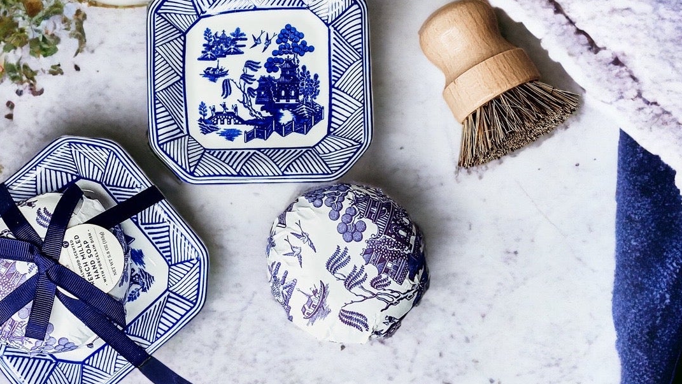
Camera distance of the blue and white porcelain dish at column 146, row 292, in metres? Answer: That's 0.550 metres.
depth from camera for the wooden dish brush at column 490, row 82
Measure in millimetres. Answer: 519 millimetres.
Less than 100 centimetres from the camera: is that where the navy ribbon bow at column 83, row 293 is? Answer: Yes.
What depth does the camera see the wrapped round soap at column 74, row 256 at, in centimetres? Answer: The depth is 51.8 centimetres.
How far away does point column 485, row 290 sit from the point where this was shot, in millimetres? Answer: It's 574 millimetres away.
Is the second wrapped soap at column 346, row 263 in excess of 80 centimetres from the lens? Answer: No.
